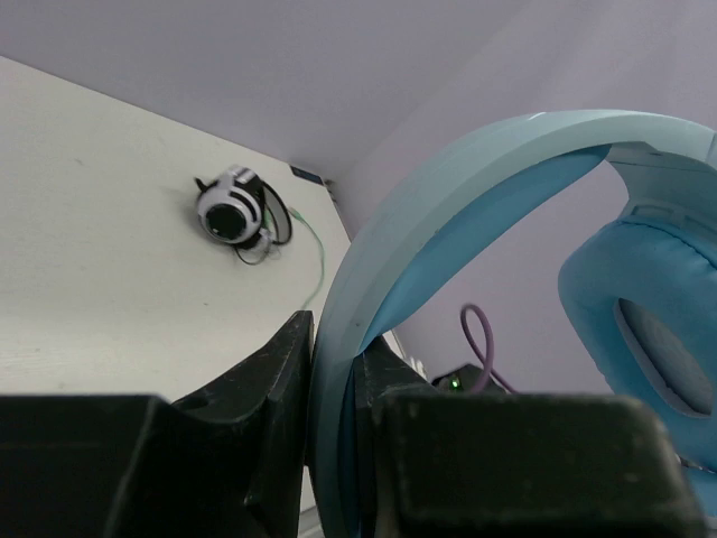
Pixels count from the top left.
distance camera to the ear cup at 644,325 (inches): 6.5
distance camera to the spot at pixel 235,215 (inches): 26.6
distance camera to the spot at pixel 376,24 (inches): 31.4
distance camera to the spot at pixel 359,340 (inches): 3.9
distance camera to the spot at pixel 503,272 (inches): 35.1
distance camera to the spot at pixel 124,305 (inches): 21.5
